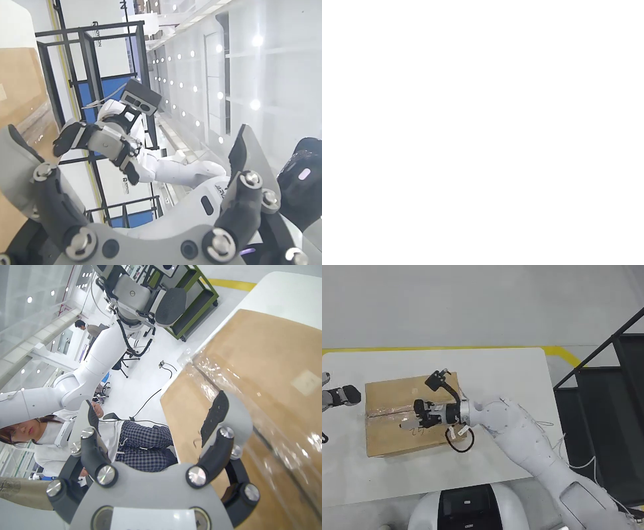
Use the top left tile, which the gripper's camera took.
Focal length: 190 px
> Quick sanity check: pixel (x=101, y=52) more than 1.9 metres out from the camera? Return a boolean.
true
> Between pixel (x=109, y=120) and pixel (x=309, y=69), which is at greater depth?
Pixel (x=309, y=69), I'd say.
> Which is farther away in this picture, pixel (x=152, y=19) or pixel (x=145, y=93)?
Pixel (x=152, y=19).
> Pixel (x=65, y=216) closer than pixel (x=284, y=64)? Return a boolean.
true
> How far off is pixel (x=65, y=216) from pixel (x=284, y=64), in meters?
~4.80 metres
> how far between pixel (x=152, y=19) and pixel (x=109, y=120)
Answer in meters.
Roughly 5.63 metres.
